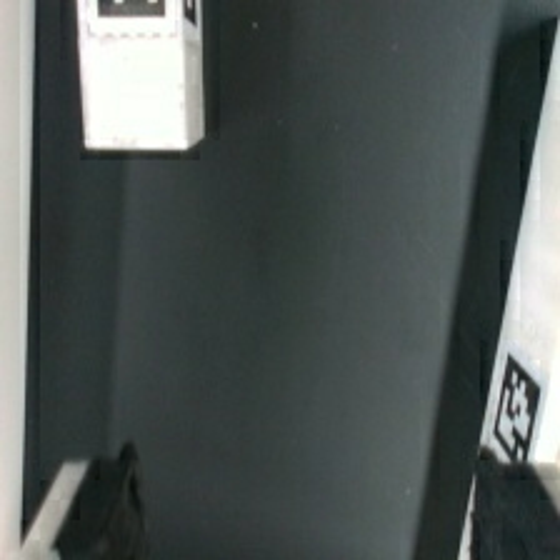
depth of the point at (173, 388) - 0.161 metres
the point at (518, 91) z-depth - 0.147 metres
dist the point at (173, 388) to the point at (518, 91) - 0.147 metres
d(the point at (188, 351), the point at (291, 326)) - 0.042 metres
the point at (188, 351) depth from viewpoint - 0.159 metres
the point at (261, 63) depth from viewpoint - 0.144 metres
Distance (the point at (261, 63), the point at (343, 358)) - 0.072 metres
the point at (291, 326) distance from lens - 0.158 metres
